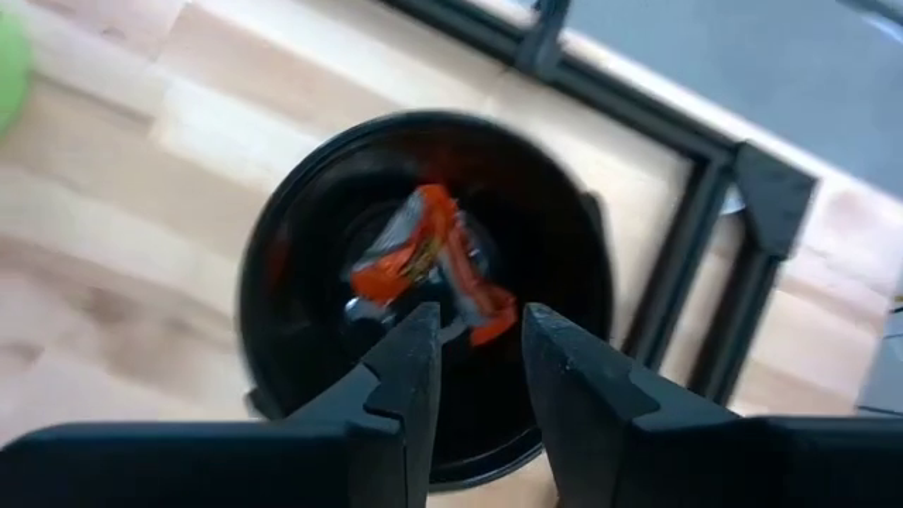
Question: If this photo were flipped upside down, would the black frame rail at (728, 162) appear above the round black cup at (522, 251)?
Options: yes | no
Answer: no

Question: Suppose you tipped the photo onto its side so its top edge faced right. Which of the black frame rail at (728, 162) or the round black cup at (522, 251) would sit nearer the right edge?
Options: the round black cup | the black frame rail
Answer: the black frame rail

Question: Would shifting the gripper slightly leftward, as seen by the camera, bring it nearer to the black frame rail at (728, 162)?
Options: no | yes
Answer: no

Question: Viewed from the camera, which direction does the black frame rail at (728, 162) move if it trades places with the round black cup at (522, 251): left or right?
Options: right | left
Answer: left

